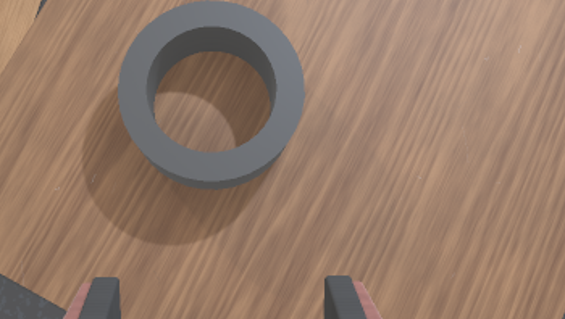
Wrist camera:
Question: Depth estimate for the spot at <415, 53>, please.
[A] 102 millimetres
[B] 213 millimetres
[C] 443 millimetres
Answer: C

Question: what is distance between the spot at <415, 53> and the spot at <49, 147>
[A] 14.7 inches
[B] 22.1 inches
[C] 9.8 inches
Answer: C

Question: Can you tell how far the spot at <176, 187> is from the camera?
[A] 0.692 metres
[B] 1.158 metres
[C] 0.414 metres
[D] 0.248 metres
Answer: C

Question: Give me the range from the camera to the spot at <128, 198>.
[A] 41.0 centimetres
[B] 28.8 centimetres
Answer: A

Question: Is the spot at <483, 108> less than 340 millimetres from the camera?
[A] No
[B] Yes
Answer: A

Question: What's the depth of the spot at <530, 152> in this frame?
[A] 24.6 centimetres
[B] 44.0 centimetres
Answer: B

